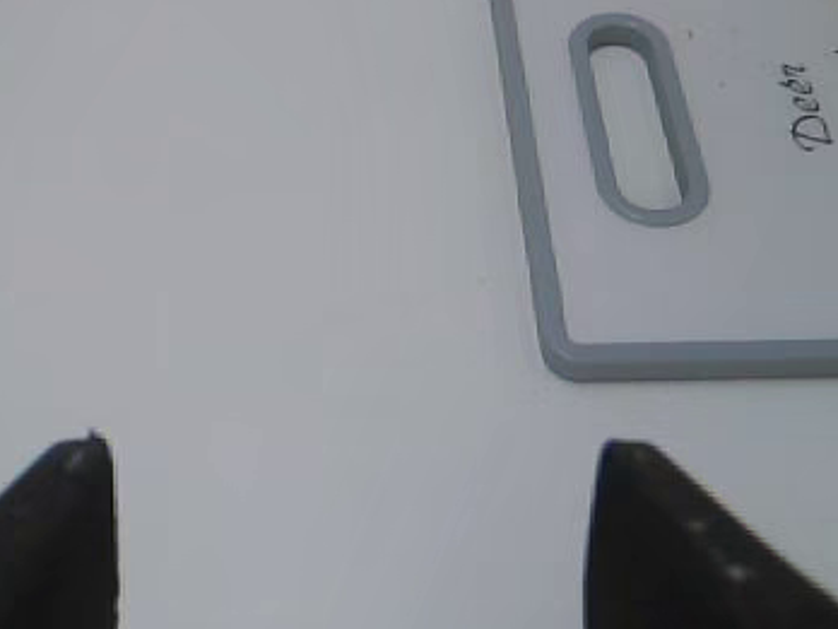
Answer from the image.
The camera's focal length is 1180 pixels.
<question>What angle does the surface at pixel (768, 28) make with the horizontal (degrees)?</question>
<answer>1°.</answer>
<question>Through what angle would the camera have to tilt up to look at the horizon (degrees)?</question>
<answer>55°.</answer>
